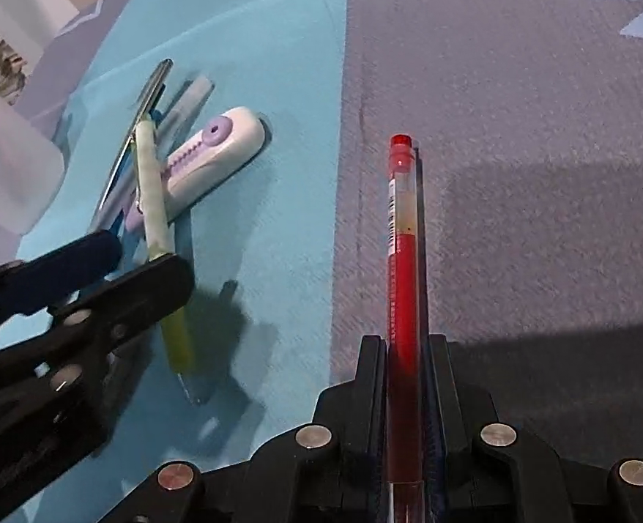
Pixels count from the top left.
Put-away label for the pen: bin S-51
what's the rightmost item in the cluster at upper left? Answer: It's a chunky white handheld tool with a purple slider, like a small cutter or slide eraser.
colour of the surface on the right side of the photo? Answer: greyish purple
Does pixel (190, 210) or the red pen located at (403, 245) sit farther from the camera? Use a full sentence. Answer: In this photo, of pixel (190, 210) and the red pen located at (403, 245), the more distant one is pixel (190, 210).
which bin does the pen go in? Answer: bin S-51
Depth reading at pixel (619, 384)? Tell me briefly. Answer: The distance from the camera to pixel (619, 384) is 102 millimeters.
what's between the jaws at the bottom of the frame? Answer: A red pen, standing upright in the picture.
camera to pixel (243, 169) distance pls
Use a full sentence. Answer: Seen from the camera, pixel (243, 169) lies at a depth of 197 millimeters.
